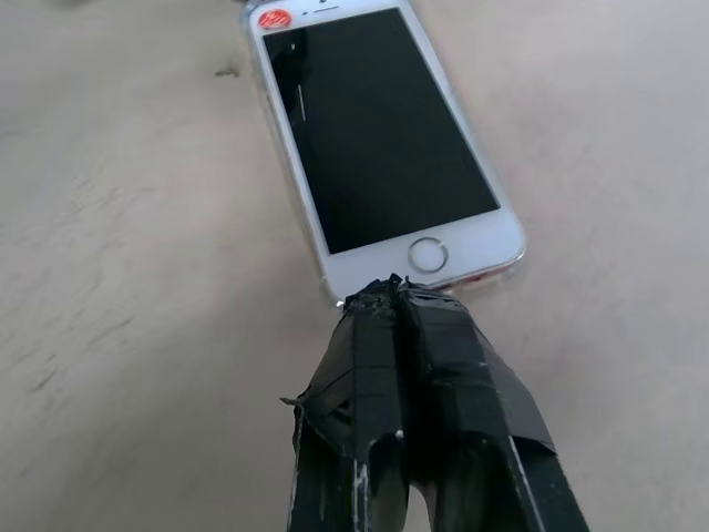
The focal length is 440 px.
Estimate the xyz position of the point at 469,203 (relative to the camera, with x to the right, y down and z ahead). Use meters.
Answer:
(0.035, -0.018, 0.127)

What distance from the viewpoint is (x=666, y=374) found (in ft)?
0.369

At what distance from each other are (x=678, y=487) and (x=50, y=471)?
0.151m

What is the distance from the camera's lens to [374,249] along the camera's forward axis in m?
0.122

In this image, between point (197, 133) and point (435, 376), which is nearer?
point (435, 376)

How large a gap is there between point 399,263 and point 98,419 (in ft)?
0.285

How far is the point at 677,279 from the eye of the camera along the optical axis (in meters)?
0.121

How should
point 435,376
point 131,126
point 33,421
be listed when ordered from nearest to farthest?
point 435,376, point 33,421, point 131,126

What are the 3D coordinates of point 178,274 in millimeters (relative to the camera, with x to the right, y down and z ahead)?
(-48, 2, 122)

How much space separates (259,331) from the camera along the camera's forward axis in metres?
0.116

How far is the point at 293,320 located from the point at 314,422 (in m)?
0.057

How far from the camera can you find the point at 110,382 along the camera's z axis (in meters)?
0.111

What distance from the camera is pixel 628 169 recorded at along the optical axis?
0.439 ft

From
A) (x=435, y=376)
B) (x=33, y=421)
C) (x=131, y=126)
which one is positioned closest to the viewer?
(x=435, y=376)

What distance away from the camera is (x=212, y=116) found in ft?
0.455

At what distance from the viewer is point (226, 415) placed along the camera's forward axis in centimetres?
10.8

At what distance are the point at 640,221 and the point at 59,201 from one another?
0.566 ft

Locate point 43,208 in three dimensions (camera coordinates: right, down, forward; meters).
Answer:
(-0.090, -0.017, 0.128)

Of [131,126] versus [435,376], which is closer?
[435,376]

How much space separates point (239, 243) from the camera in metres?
0.125

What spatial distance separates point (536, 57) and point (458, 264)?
3.18 inches
